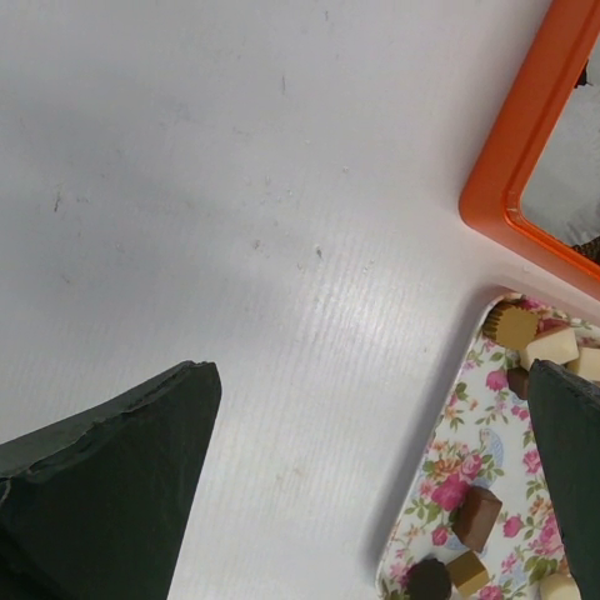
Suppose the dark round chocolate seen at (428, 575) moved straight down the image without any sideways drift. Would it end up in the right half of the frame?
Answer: yes
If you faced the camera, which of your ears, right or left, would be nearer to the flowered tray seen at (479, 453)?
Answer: left
